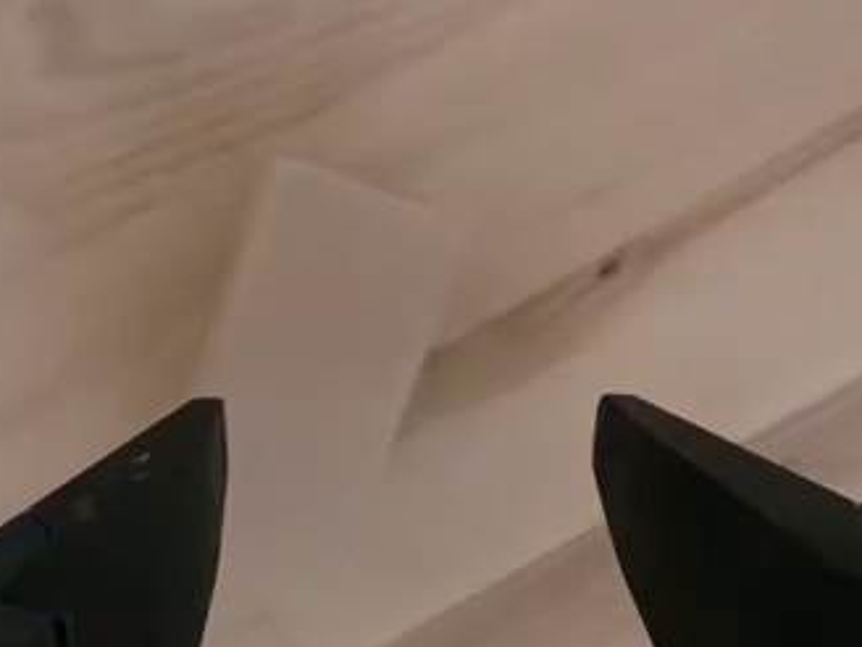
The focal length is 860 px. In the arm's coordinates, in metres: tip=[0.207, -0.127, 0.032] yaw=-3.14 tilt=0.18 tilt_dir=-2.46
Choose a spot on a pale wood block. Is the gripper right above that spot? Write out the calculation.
Pale wood block: pixel (319, 324)
Going straight down, the gripper lands at: (347, 343)
Offset right in the picture ≈ -0.005 m
Offset up in the picture ≈ 0.003 m
Picture right, in the arm's axes = (cos(yaw), sin(yaw)) = (cos(-3.14), sin(-3.14)) = (-1.000, -0.002)
Picture up, in the arm's axes = (-sin(yaw), cos(yaw)) = (0.002, -1.000)
Move = offset right * picture right + offset up * picture up = -0.005 * (-1.000, -0.002) + 0.003 * (0.002, -1.000) = (0.005, -0.003) m
New position = tip + move = (0.207, -0.127) + (0.005, -0.003) = (0.212, -0.130) m
Length of the move = sqrt(0.005^2 + (-0.003)^2) = 0.006 m
Lined up (within 0.02 m)? 0.006 < 0.02, so yes
